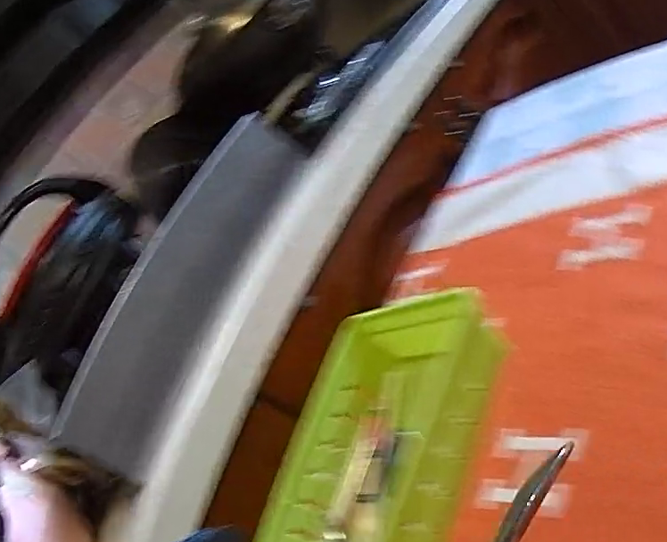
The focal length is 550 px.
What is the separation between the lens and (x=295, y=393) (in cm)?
46.7

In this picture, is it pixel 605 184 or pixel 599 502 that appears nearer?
pixel 599 502

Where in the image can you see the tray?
(387, 433)

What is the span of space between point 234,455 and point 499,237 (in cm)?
26.8

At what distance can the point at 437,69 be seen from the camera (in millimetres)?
613

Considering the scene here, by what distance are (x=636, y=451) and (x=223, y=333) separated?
0.34 m

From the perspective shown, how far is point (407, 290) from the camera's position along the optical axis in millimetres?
441

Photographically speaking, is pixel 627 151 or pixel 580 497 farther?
pixel 627 151

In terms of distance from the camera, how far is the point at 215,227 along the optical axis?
0.50 metres

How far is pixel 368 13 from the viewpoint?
95.5 cm

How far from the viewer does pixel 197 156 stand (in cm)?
100.1

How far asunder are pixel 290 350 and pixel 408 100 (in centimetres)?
29.7

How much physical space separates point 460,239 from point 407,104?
0.21 metres

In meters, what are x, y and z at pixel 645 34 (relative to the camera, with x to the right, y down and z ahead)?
(0.484, -0.450, 0.778)

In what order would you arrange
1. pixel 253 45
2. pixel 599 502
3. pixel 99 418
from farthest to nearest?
pixel 253 45 > pixel 99 418 > pixel 599 502

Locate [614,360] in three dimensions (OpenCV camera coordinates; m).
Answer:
(0.135, 0.040, 0.236)

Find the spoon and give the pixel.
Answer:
(534, 500)

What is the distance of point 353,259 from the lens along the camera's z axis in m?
0.53

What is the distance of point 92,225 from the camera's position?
0.58m
